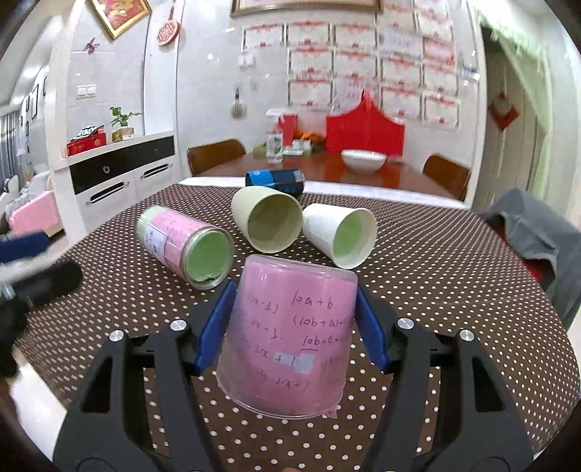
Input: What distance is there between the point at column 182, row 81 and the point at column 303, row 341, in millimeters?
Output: 1743
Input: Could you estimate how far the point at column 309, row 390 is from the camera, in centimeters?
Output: 6.4
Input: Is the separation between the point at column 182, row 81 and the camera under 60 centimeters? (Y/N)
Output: N
